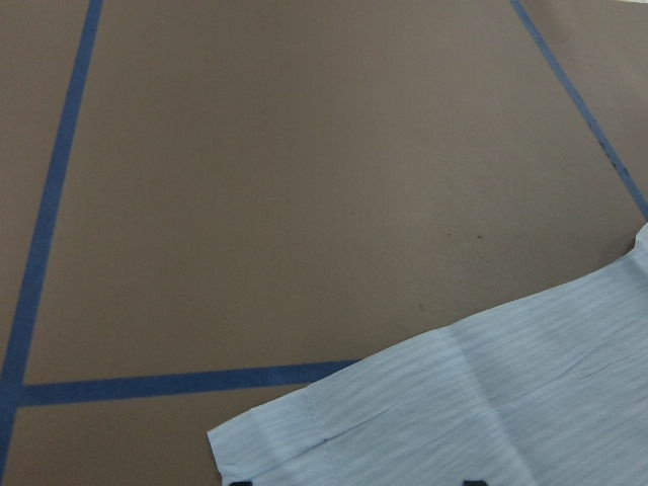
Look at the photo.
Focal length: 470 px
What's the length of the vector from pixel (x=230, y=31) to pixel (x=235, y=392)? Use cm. 29.0 cm
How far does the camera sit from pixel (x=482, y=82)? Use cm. 40.0 cm
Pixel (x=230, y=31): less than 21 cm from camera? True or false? False
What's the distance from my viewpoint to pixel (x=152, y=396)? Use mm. 220 mm
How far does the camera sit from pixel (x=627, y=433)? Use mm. 246 mm
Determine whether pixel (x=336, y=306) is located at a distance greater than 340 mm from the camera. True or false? False
